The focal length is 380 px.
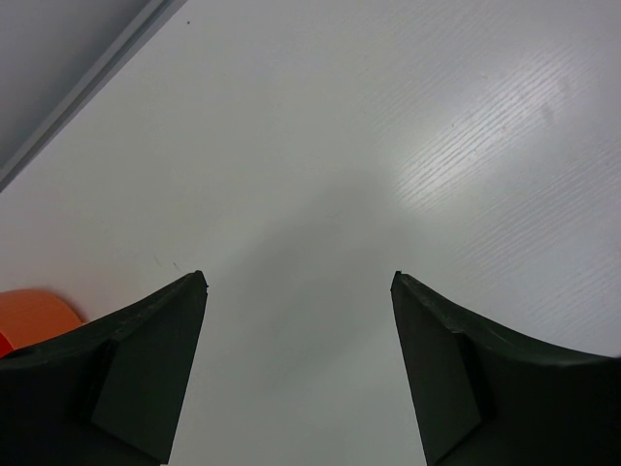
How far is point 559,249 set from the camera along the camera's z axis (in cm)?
32.5

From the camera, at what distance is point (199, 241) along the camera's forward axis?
1.272 ft

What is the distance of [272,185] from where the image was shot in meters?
0.37

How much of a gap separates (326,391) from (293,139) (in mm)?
249

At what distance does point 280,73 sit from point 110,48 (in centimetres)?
19.0

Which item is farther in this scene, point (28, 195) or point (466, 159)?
point (28, 195)

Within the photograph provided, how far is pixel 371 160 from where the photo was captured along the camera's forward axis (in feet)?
1.14

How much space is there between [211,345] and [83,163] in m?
0.24

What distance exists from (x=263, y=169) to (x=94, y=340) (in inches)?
11.74

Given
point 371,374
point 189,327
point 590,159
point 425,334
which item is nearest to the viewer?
point 425,334

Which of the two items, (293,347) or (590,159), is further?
(293,347)

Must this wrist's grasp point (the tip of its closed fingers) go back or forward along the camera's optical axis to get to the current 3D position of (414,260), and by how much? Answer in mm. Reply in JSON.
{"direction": "forward", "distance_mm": 200}

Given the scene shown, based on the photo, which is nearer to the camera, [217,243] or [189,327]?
[189,327]

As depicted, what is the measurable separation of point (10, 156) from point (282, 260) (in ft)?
1.13

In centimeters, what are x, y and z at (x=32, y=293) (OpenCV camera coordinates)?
(-29.6, 6.3, 39.5)

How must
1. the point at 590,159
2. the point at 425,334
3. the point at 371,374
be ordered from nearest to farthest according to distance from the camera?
the point at 425,334 → the point at 590,159 → the point at 371,374

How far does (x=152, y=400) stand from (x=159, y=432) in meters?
0.01

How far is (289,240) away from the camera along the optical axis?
369 millimetres

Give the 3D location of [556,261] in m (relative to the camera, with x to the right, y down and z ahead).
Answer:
(0.210, 0.024, 0.327)

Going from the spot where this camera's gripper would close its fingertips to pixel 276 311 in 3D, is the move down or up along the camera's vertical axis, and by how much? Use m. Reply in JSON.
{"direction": "down", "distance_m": 0.059}

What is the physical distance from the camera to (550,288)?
1.082 feet

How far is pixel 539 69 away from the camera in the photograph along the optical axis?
1.032ft

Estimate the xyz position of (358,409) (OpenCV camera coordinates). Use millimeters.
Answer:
(44, 173, 373)

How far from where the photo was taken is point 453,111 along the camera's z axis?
0.33 meters

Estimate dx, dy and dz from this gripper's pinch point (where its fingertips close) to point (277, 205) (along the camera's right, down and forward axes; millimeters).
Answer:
(-29, -46, 219)

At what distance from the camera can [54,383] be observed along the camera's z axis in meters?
0.06

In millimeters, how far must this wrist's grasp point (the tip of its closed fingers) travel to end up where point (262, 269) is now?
233
